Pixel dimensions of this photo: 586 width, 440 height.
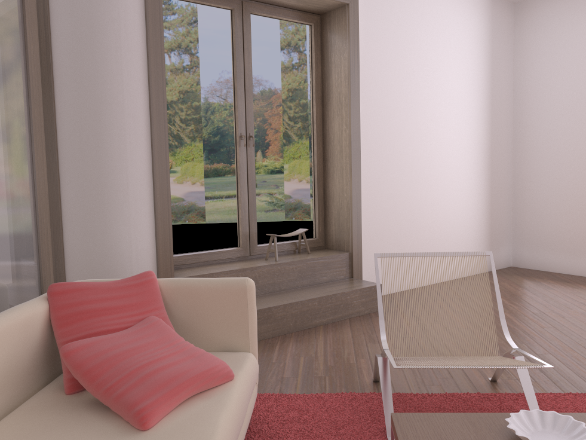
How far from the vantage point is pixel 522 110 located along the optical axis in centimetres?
643

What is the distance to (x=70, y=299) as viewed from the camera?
7.19 ft

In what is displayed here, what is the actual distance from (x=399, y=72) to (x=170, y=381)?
14.0 ft

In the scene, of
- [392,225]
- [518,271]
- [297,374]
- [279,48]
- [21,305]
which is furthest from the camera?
[518,271]

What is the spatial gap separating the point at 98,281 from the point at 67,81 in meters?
1.82

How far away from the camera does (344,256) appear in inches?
195

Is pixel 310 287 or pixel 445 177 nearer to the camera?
pixel 310 287

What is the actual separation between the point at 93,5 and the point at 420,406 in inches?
129

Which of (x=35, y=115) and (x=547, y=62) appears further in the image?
(x=547, y=62)

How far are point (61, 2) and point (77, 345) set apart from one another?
2693 millimetres

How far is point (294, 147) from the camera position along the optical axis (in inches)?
197

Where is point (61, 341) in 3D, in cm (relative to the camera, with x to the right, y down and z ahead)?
(-91, 48, 209)

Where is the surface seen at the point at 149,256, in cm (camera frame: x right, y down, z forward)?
(-104, 26, 382)

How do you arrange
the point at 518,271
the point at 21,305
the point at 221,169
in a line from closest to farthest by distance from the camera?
the point at 21,305 < the point at 221,169 < the point at 518,271

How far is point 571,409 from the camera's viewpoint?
267 cm

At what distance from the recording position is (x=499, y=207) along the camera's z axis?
647 cm

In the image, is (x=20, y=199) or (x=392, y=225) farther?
(x=392, y=225)

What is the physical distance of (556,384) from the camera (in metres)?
3.02

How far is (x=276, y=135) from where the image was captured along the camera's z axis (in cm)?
488

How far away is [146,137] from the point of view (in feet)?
12.4

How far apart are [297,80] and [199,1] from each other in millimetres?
1141

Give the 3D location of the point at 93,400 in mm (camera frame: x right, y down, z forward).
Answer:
(-716, 646, 1909)

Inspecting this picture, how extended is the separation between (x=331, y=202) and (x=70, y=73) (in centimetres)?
258
